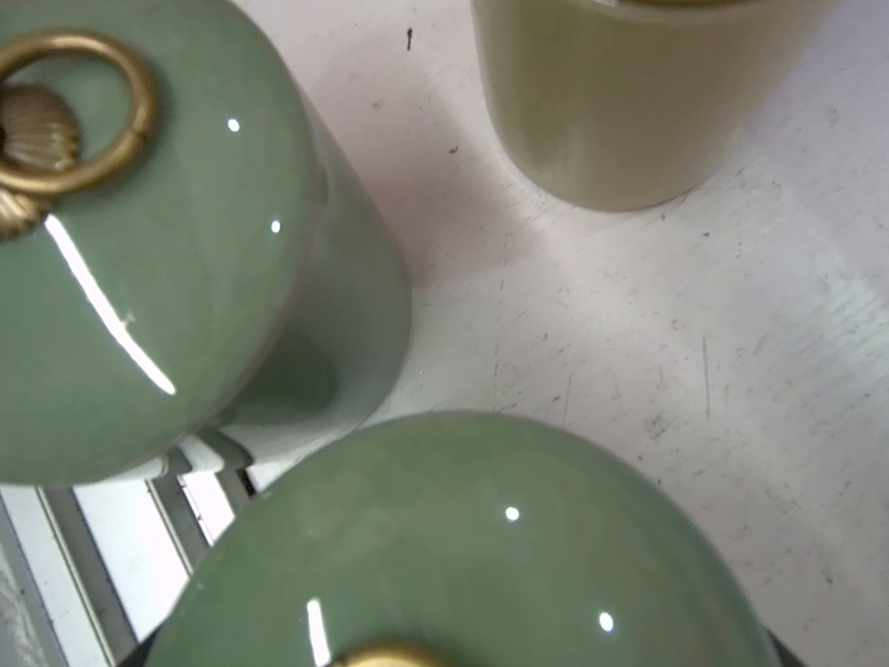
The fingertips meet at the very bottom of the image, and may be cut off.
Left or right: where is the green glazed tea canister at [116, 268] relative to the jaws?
Left

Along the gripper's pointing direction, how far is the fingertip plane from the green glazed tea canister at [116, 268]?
0.8 centimeters

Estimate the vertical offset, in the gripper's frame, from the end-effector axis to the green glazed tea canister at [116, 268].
6.0 centimeters up

